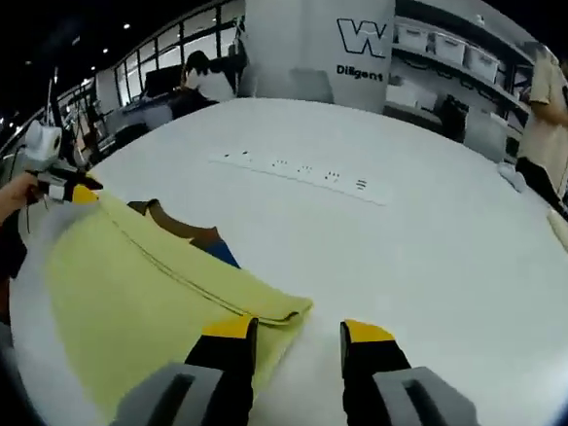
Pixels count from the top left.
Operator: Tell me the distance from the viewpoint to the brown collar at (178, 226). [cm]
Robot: From the viewpoint of this photo, the brown collar at (178, 226) is 20.5 cm away.
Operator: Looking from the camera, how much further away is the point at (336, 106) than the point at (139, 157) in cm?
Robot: From the camera, the point at (336, 106) is more distant than the point at (139, 157) by 30.8 cm.
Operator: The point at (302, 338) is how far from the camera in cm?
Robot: The point at (302, 338) sits 12.3 cm from the camera.
